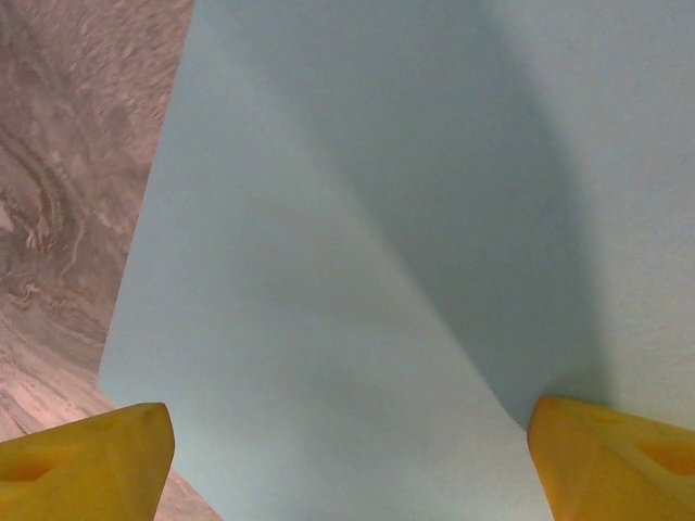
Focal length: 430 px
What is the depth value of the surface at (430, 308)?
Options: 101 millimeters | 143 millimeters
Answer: 101 millimeters
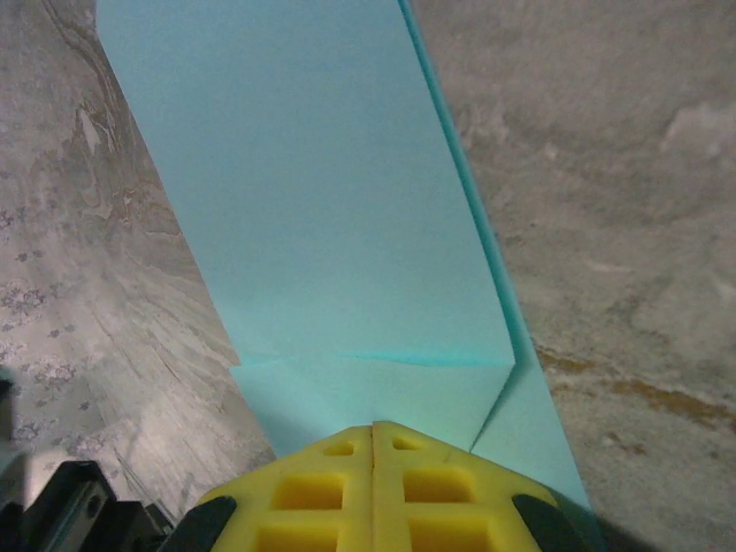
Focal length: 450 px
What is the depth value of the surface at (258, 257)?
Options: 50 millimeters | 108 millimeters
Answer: 108 millimeters
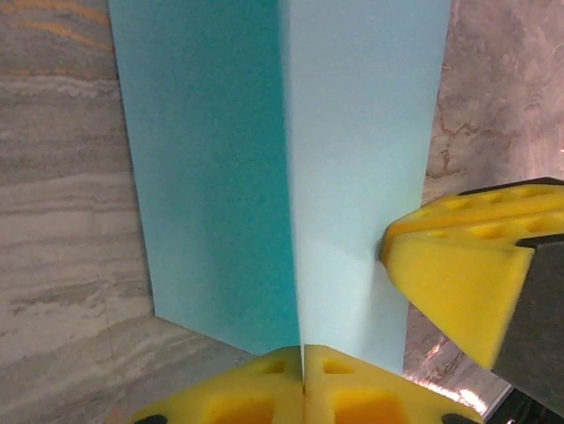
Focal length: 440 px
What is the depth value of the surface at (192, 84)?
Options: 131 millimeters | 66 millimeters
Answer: 66 millimeters
